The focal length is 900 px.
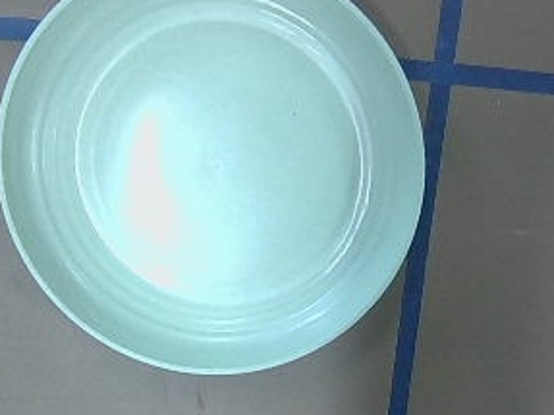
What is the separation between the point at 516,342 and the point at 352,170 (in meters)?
0.125

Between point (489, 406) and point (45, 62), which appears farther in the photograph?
point (489, 406)

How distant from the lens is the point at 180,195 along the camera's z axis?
447mm

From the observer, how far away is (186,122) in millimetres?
441

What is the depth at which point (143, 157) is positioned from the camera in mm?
444

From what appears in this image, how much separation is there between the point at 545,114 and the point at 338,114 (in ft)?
0.329

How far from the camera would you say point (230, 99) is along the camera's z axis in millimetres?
438

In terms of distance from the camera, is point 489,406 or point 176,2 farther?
point 489,406

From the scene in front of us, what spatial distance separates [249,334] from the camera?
44.7 centimetres

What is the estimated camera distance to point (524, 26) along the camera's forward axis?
43.0cm

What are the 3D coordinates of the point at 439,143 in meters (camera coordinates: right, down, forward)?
(0.079, -0.031, 0.442)

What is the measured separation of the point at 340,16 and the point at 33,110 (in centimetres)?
14.7

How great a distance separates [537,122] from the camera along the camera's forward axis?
438 millimetres

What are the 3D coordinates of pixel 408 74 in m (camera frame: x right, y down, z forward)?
(0.063, -0.063, 0.437)

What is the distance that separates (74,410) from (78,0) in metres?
0.208

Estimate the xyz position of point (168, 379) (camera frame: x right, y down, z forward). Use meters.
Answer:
(-0.057, 0.090, 0.472)

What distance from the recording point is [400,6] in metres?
0.432

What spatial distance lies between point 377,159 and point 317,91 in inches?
1.68

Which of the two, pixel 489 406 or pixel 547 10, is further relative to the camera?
pixel 489 406

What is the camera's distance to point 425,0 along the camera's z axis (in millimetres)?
430

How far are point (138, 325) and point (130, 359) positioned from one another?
0.032 metres
